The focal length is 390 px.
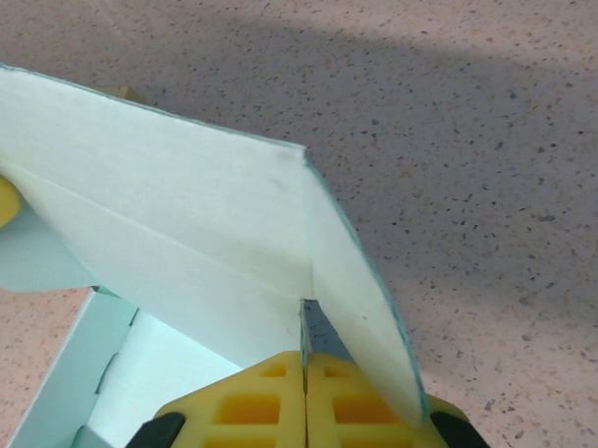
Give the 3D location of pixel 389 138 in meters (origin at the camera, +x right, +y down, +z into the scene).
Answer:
(0.055, -0.052, 0.233)

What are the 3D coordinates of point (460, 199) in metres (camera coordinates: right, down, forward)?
(0.088, -0.013, 0.209)

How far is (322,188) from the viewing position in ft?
0.20

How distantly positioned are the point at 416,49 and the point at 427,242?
0.416 feet

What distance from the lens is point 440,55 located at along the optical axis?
239 millimetres

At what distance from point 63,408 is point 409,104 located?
0.883ft

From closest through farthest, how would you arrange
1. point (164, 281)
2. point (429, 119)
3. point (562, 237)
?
point (164, 281)
point (562, 237)
point (429, 119)

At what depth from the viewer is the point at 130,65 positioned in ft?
1.06

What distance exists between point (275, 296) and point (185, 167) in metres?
0.04

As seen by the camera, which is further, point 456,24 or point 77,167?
point 456,24

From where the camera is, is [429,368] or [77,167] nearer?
[77,167]

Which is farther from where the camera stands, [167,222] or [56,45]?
[56,45]

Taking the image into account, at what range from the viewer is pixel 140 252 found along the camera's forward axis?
4.97 inches

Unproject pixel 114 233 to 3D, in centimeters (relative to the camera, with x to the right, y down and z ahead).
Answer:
(-6.1, 0.3, 12.6)

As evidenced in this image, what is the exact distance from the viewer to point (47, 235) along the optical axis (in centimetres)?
16.3

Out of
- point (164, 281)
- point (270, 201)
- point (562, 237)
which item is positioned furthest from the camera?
point (562, 237)

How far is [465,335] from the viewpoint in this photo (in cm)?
18.9

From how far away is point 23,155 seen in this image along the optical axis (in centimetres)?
11.9

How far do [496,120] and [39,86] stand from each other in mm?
216

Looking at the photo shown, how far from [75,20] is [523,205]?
1.356 feet

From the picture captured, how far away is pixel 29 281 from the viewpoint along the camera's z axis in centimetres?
17.1

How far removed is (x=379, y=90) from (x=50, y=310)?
10.74 inches

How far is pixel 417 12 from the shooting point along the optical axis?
0.25 metres
